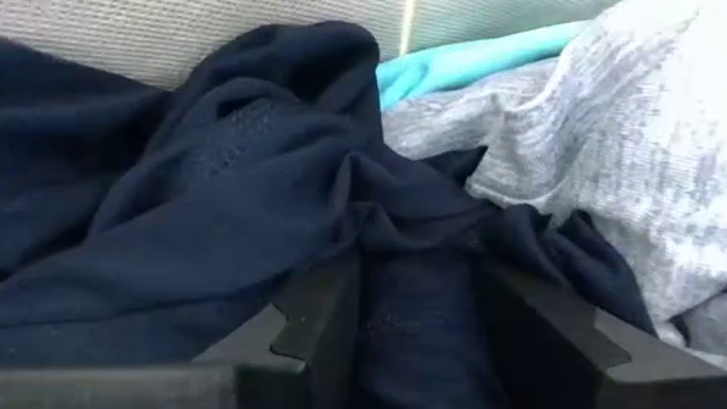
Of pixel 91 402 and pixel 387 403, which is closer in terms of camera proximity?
pixel 91 402

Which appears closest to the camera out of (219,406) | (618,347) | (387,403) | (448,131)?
(219,406)

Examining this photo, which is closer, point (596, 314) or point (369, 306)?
point (596, 314)

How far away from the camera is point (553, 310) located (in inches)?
2.94

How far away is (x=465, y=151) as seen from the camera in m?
0.115

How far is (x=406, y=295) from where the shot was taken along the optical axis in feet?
0.330

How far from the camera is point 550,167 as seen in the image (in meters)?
0.102

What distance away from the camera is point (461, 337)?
9.6 centimetres

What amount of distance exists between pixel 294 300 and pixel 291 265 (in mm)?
17

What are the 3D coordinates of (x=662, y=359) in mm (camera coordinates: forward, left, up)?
(60, -39, -20)

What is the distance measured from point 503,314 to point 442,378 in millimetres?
17

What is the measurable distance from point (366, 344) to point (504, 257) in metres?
0.034

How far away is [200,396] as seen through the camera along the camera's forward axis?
3.6cm

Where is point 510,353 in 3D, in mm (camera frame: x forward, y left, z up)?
(86, -27, -27)

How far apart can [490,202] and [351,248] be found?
3.5cm

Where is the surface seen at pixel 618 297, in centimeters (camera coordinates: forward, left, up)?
(8.6, -4.7, -1.7)

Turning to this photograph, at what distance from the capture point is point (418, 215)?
0.342 feet

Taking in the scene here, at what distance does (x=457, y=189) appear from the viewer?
0.109 metres

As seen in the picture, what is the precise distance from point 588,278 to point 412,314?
0.116ft

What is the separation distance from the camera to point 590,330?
6.8 centimetres

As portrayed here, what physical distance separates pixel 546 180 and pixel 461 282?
3.0cm

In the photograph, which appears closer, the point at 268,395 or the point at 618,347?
the point at 268,395

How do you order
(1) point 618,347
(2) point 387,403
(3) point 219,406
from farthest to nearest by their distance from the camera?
(2) point 387,403 > (1) point 618,347 > (3) point 219,406
